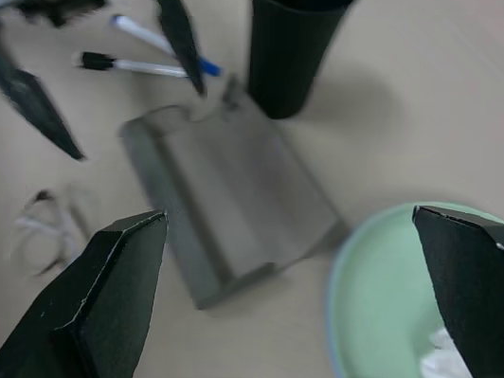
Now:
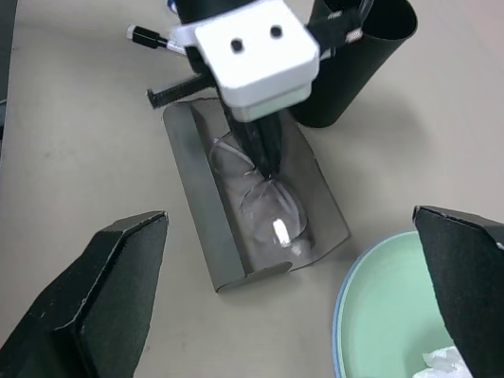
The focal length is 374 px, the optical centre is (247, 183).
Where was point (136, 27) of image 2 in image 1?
[84, 53]
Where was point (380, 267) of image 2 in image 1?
[369, 251]
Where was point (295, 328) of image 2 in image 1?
[288, 331]
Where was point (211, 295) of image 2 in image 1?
[194, 311]
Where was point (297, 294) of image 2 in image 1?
[286, 294]
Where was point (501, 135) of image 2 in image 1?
[479, 91]
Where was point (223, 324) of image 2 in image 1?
[210, 340]
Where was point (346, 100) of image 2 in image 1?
[305, 85]
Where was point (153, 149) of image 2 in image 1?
[115, 171]
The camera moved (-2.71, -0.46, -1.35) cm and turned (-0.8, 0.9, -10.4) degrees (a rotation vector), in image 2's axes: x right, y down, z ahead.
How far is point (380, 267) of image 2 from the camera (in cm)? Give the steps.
Match in image 1: (369, 251)
Lens distortion: small
Corrected for the turn = (369, 251) rotated by (0.8, -0.9, 10.4) degrees = (349, 266)
Disparity in x = 349 - 380 = -31 px
Pixels from centre = 349 - 247 = 102 px
Depth = (focal length * move right - pixels from centre * move ahead) / disparity = (374 * (-2.71) - 102 * (-1.35)) / (-31) = (-1013.54 - (-137.7)) / (-31) = -875.84 / (-31) = 28.3 cm
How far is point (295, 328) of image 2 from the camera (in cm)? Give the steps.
Match in image 1: (288, 331)
Lens distortion: small
Corrected for the turn = (288, 331) rotated by (0.8, -0.9, 10.4) degrees = (255, 329)
Disparity in x = 255 - 295 = -40 px
Pixels from centre = 255 - 247 = 8 px
Depth = (focal length * move right - pixels from centre * move ahead) / disparity = (374 * (-2.71) - 8 * (-1.35)) / (-40) = (-1013.54 - (-10.8)) / (-40) = -1002.74 / (-40) = 25.1 cm
